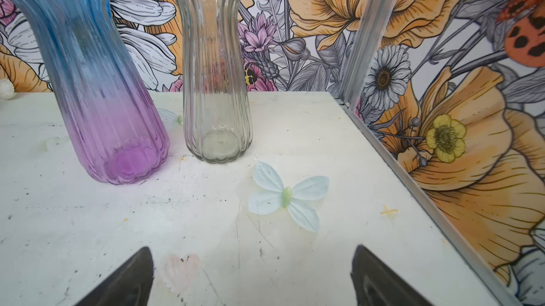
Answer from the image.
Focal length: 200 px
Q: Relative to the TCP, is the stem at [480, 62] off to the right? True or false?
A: True
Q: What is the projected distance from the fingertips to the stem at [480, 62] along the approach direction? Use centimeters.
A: 20.5cm
